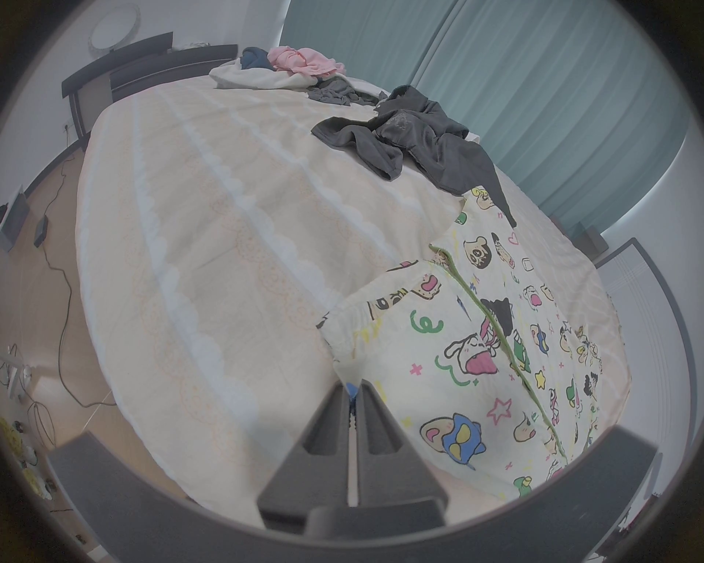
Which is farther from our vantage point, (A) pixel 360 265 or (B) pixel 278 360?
(A) pixel 360 265

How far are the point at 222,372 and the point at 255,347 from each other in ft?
0.074

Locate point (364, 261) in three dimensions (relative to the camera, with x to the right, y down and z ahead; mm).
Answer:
(10, -15, 147)

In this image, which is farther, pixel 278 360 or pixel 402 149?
pixel 402 149

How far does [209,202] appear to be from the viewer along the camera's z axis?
0.126m

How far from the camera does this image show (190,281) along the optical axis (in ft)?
0.315

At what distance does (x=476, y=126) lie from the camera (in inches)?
35.38

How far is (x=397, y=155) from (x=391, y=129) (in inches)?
1.59

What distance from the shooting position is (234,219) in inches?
4.97

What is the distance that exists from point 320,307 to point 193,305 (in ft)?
0.253

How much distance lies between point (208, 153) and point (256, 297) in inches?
7.24

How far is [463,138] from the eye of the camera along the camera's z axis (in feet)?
1.019

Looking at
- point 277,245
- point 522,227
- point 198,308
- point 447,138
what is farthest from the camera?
point 522,227

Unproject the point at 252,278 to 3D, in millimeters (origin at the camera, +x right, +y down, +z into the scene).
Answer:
(-62, -2, 112)

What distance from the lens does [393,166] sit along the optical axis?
0.737 ft

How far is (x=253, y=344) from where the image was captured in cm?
9.4

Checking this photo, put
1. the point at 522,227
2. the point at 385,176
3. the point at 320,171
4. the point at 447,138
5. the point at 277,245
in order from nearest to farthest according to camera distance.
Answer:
the point at 277,245 < the point at 320,171 < the point at 385,176 < the point at 447,138 < the point at 522,227

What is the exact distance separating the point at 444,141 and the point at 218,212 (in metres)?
0.332

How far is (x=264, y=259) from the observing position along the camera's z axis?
0.395 ft

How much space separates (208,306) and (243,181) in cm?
12.0

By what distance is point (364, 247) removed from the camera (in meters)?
0.154

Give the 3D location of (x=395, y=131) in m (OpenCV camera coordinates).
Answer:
(0.063, -0.215, 0.223)
